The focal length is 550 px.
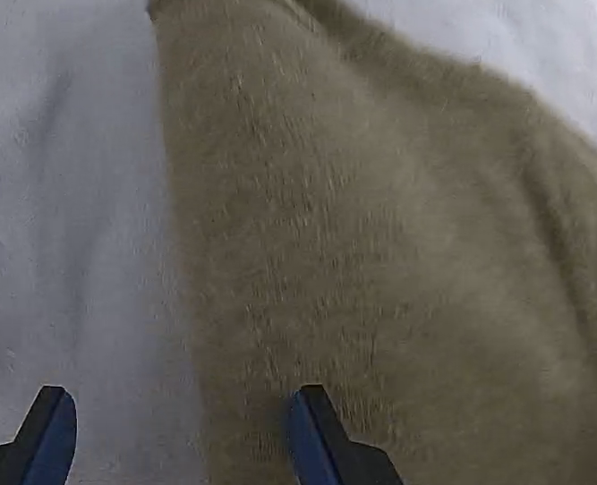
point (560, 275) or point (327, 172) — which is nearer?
point (327, 172)

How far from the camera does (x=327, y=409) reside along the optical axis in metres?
0.104

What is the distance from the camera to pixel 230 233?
0.402 feet

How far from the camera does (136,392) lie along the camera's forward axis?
0.158 meters

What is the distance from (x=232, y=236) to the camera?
0.122 metres

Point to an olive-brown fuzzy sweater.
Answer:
(404, 228)

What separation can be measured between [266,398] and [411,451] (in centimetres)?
4.5

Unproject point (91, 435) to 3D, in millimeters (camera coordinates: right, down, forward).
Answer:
(-61, 59, 150)

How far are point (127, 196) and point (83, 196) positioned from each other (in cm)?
1.4

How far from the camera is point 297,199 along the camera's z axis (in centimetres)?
12.7

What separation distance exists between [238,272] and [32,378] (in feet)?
0.256

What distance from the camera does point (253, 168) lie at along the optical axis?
0.126 metres

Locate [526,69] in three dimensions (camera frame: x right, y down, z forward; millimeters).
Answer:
(127, -92, 272)

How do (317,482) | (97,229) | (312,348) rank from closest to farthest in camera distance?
(317,482), (312,348), (97,229)

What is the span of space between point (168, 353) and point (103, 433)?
1.27 inches

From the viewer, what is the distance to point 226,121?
0.420ft

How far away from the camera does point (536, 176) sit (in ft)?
0.663

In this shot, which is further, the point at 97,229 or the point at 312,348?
the point at 97,229
